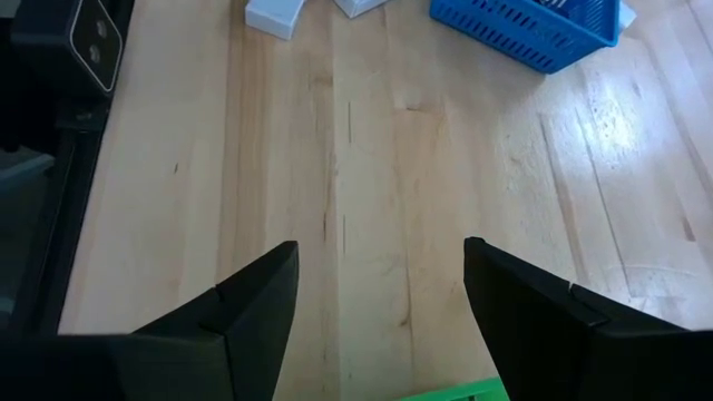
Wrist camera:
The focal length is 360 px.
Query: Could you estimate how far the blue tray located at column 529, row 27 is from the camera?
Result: 0.290 m
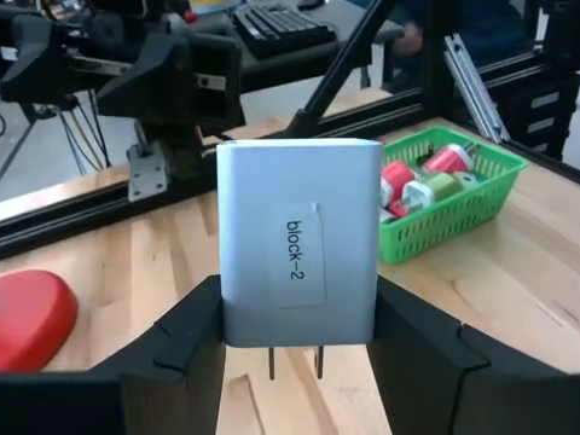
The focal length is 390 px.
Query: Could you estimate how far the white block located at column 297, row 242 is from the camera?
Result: 0.086 m
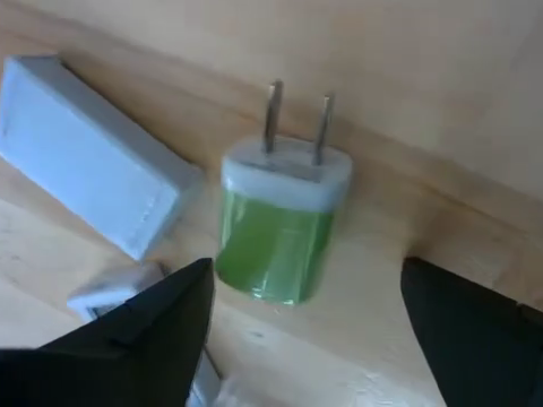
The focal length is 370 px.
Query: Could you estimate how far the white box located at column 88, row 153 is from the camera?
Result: 0.102 m
